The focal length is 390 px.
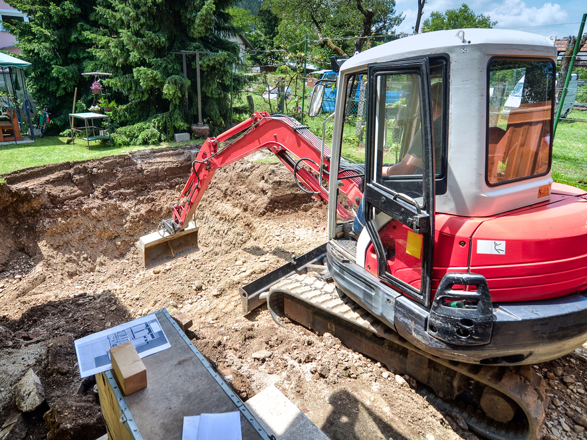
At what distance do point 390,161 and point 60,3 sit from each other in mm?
12759

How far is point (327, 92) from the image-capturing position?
13723 millimetres

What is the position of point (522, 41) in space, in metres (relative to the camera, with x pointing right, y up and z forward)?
(1.51, 1.18, 2.55)

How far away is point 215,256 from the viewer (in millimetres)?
7385

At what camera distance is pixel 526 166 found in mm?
2771

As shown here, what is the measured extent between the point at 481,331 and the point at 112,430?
249cm

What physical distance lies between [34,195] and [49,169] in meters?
0.79

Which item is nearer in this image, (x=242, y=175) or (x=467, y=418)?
(x=467, y=418)

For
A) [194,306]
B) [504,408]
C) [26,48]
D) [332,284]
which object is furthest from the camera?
[26,48]

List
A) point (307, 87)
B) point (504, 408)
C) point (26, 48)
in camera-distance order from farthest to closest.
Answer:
point (307, 87), point (26, 48), point (504, 408)

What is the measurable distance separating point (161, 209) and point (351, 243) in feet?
19.5

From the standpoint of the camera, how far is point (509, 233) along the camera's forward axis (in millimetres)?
2451

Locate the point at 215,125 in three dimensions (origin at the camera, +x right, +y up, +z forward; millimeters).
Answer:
(-2311, 2796, 11651)

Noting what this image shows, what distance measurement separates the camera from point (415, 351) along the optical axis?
3.26 m

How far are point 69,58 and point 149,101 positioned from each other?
3.15 metres

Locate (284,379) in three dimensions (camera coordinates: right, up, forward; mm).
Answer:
(-84, -1466, 3603)

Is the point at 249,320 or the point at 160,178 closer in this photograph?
the point at 249,320

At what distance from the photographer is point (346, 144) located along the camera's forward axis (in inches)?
294

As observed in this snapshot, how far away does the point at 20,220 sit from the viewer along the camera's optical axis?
7.03 m

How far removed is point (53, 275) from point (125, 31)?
21.9 feet

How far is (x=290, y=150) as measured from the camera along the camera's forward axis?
4792 mm

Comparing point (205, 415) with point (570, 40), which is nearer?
point (205, 415)

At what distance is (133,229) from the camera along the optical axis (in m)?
8.32
